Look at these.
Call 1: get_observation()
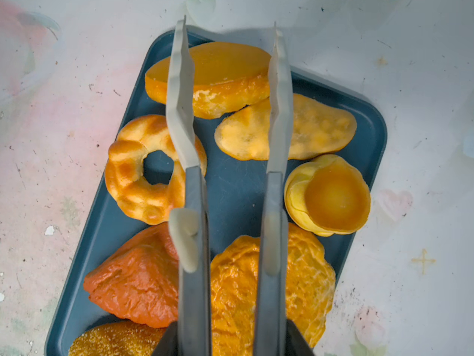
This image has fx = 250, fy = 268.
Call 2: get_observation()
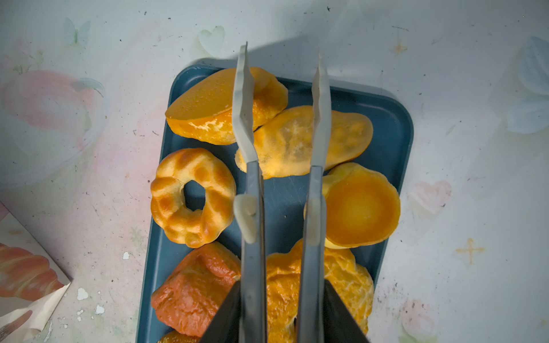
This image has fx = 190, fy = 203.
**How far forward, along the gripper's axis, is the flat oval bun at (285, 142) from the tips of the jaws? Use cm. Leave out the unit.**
10.6

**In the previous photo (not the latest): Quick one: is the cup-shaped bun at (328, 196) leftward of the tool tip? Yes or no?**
No.

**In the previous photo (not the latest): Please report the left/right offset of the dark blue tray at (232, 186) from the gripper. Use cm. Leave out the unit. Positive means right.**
0.8

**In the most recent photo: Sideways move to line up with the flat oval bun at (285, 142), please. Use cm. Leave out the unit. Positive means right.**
0.8

